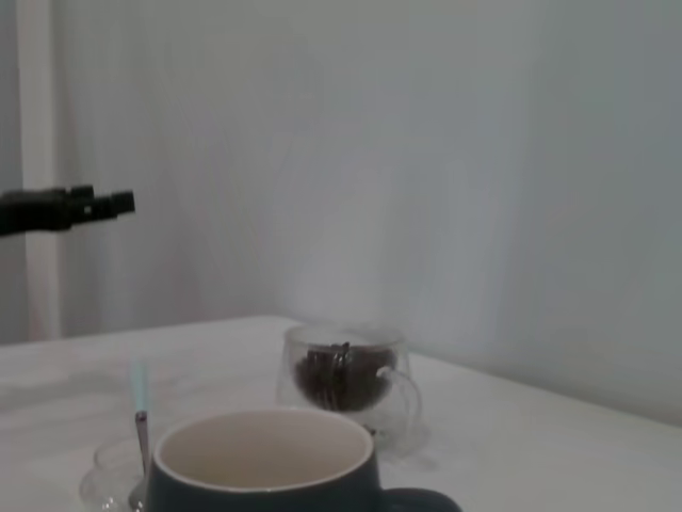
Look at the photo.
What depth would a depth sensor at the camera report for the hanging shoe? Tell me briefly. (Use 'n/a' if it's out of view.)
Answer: n/a
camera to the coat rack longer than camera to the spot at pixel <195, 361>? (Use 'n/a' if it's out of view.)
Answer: n/a
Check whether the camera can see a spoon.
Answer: yes
